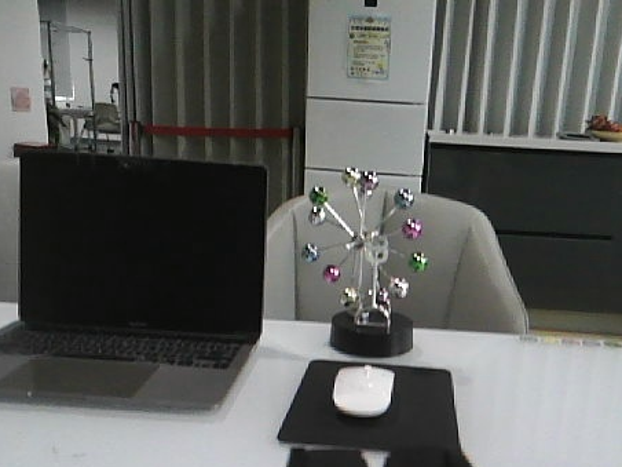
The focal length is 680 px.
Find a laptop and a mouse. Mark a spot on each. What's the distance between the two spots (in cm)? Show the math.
Laptop: at (143, 248), depth ≈ 81.9 cm
Mouse: at (363, 386), depth ≈ 64.8 cm
Difference in the image plane ≈ 30.4 cm
Depth difference = 81.9 - 64.8 = 17.1 cm
Distance = sqrt(difference in the image plane^2 + depth difference^2) = sqrt(30.4^2 + 17.1^2) = 34.9 cm
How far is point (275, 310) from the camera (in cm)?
102.3
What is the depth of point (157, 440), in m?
0.583
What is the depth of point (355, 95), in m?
3.112
